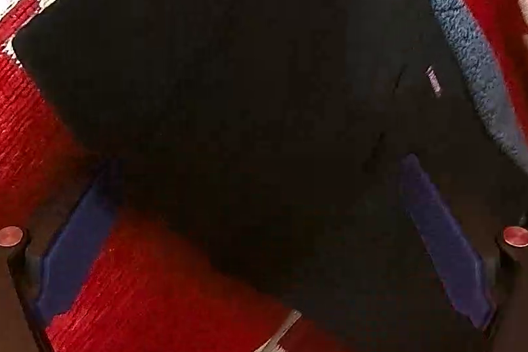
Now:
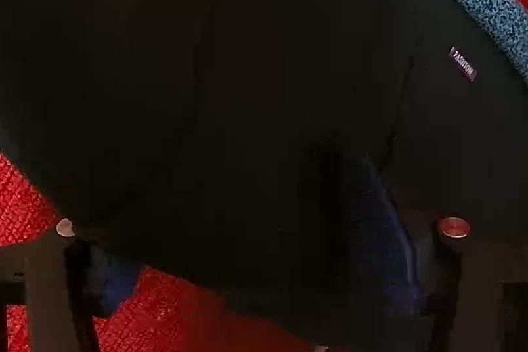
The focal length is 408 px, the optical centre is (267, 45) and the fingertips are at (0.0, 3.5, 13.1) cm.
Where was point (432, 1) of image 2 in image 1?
[424, 24]
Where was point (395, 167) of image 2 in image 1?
[382, 166]
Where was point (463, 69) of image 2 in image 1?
[433, 87]
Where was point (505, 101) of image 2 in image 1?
[462, 118]
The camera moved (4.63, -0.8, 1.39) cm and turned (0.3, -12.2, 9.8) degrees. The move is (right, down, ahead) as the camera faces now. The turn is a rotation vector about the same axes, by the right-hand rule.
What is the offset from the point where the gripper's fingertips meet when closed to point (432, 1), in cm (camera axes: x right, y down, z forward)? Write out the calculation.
In image 1: (424, 24)
Lens distortion: noticeable, but triangulation still works here
Without the rotation = (424, 24) rotated by (-0.3, 12.2, -9.8) degrees = (527, -14)
Parallax in x = 527 - 432 = 95 px
Pixels from centre = 527 - 267 = 260 px
Depth = (focal length × move right - pixels from centre × move ahead) / parallax = (408 × 4.63 - 260 × 1.39) / 95 = (1889.04 - 361.4) / 95 = 1527.64 / 95 = 16.1 cm
Right of the camera ≈ 6.9 cm
Down from the camera ≈ -1.9 cm
Offset = (right, down, depth) - fingertips = (6.9, -1.9, 16.1) - (0.0, 3.5, 13.1) = (6.9, -5.4, 3.0) cm
Is that point where the fingertips would close? no
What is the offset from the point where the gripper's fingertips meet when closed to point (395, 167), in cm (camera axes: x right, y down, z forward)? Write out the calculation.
In image 1: (382, 166)
Lens distortion: noticeable, but triangulation still works here
Without the rotation = (382, 166) rotated by (-0.3, 12.2, -9.8) degrees = (505, 149)
Parallax in x = 505 - 395 = 110 px
Pixels from centre = 505 - 267 = 238 px
Depth = (focal length × move right - pixels from centre × move ahead) / parallax = (408 × 4.63 - 238 × 1.39) / 110 = (1889.04 - 330.82) / 110 = 1558.22 / 110 = 14.2 cm
Right of the camera ≈ 4.8 cm
Down from the camera ≈ 4.5 cm
Offset = (right, down, depth) - fingertips = (4.8, 4.5, 14.2) - (0.0, 3.5, 13.1) = (4.8, 1.0, 1.1) cm
Is that point where the fingertips would close? maybe
